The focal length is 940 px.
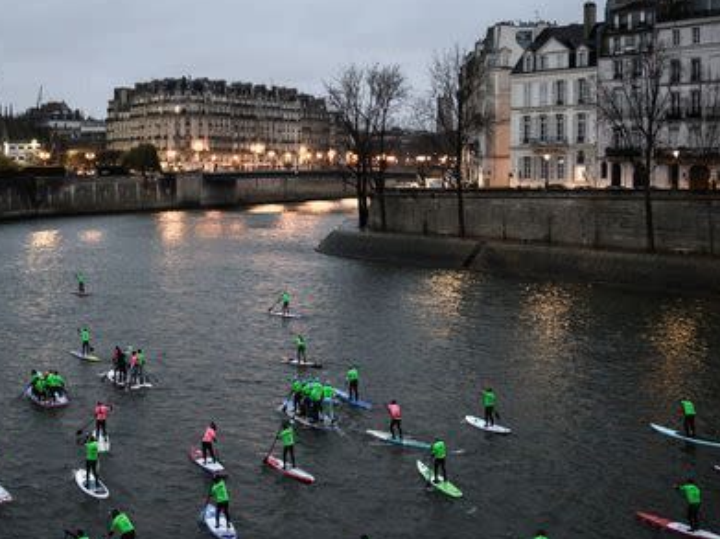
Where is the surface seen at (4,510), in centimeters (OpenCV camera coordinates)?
(-1066, 726, 2760)

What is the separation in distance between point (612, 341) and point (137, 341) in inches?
1035

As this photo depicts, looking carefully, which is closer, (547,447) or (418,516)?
(418,516)

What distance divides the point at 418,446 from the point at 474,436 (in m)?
2.68

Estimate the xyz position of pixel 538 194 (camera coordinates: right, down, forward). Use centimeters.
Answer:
(1462, -623, 7927)

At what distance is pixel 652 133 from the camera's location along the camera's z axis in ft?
235

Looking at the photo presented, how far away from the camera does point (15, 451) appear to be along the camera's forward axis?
3282 centimetres

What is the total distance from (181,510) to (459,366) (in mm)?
21726

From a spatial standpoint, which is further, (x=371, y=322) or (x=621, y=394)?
(x=371, y=322)

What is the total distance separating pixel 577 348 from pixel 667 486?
20.2m

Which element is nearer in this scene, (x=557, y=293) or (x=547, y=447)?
(x=547, y=447)

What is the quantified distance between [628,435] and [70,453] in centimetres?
2072

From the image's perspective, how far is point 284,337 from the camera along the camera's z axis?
176 feet

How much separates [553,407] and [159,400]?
16650mm

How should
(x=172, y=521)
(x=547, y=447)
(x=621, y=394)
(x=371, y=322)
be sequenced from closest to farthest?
1. (x=172, y=521)
2. (x=547, y=447)
3. (x=621, y=394)
4. (x=371, y=322)

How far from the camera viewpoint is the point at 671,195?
70259mm

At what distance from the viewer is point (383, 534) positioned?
1069 inches

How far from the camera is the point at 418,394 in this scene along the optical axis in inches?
1648

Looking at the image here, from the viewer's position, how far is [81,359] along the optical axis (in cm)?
4737

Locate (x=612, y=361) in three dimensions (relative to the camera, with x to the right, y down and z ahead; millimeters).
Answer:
(12551, 4602, 48624)

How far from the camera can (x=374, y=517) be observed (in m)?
28.3

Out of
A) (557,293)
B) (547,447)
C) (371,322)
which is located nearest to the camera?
(547,447)

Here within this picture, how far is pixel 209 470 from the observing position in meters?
31.2
